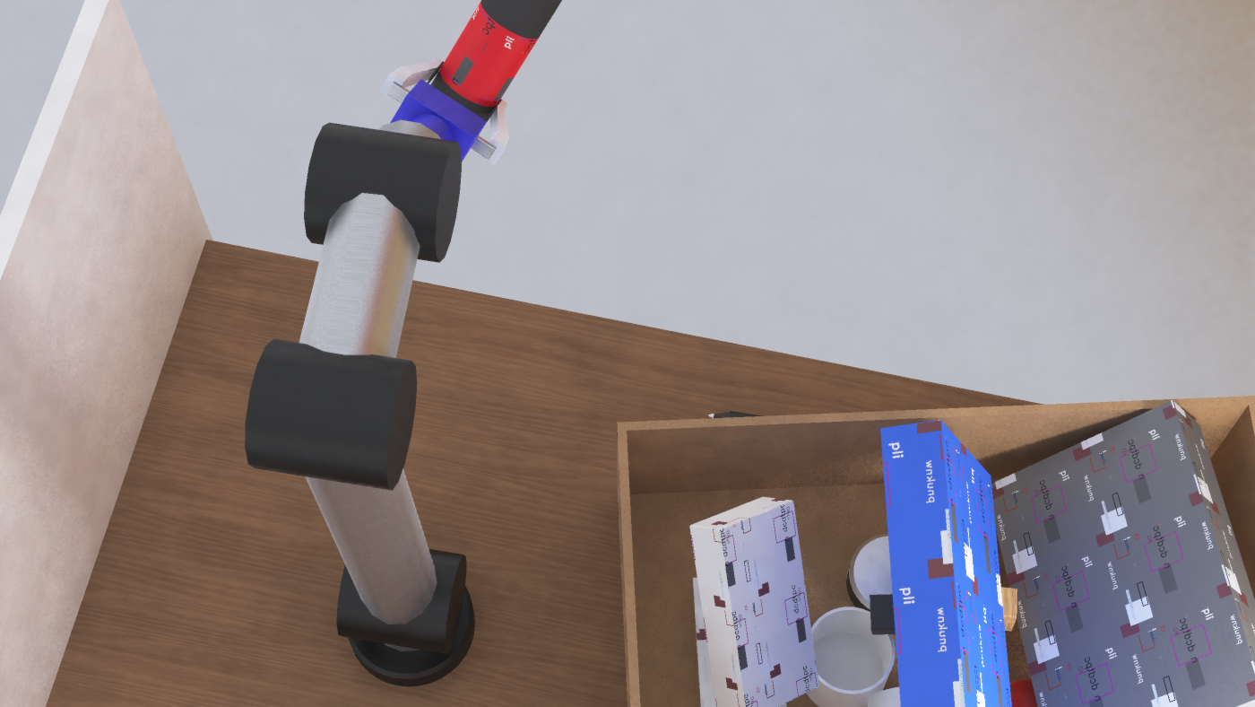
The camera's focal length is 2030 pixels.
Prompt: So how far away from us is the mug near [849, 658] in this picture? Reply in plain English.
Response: The mug near [849, 658] appears at a camera distance of 1.95 metres.

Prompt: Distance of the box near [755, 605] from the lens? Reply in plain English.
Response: The camera's distance to the box near [755, 605] comes out to 1.81 metres.

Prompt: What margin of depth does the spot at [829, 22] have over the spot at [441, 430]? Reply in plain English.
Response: The depth of the spot at [829, 22] exceeds that of the spot at [441, 430] by 1.07 metres.

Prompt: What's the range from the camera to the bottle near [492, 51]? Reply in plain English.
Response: The z-distance from the camera to the bottle near [492, 51] is 1.78 metres.

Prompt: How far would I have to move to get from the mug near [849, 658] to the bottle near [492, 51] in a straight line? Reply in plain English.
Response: A straight line from the mug near [849, 658] to the bottle near [492, 51] would be 0.67 metres long.

